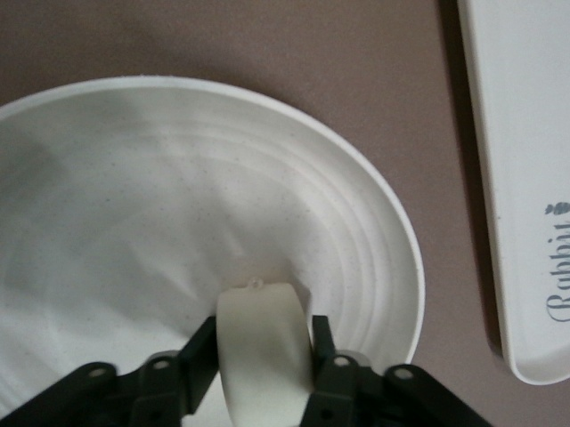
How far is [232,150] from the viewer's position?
0.416 feet

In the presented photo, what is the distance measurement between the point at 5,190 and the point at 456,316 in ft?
0.696

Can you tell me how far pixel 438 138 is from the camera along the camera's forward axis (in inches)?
5.75

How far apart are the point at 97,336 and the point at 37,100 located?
0.326 feet

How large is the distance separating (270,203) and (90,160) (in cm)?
6.8

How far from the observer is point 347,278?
158 millimetres

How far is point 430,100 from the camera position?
0.139m

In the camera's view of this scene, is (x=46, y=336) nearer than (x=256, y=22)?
No

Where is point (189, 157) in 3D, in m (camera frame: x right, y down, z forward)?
(-0.036, -0.022, 0.127)

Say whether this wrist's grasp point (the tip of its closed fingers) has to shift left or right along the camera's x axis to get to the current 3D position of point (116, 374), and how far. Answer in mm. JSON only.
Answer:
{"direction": "left", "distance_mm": 45}

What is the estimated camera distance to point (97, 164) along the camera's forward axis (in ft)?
0.406

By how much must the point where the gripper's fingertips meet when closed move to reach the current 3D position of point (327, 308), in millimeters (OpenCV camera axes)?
(29, -19, 1)

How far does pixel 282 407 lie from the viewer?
0.126 meters

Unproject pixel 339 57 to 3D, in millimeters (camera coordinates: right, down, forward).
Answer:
(19, -59, 126)

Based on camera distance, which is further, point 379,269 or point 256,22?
point 379,269

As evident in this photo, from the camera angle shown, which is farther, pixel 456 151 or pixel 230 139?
pixel 456 151

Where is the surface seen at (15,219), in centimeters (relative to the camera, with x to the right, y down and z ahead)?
(-10.0, 0.1, 12.5)

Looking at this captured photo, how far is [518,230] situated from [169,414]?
173mm

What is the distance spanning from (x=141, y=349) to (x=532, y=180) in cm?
19.7

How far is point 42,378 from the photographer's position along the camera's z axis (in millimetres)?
151

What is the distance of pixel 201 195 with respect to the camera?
135 mm

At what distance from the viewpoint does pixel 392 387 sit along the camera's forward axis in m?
0.105

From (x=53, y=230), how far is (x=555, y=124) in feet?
0.700

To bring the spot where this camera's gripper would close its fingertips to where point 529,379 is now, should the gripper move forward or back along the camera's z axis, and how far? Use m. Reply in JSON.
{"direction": "forward", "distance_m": 0.037}

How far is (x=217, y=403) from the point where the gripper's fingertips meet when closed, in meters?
0.042
